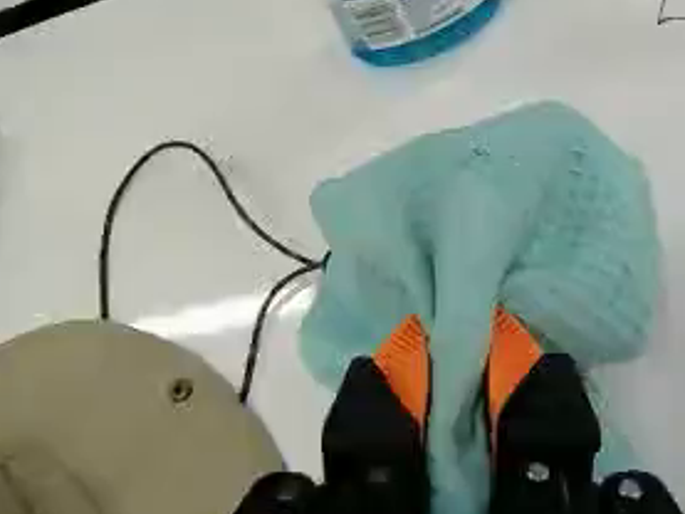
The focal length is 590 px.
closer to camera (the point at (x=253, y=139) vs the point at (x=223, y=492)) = the point at (x=223, y=492)
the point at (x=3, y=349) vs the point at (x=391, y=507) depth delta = 30.1cm
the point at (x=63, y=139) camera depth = 48.5cm
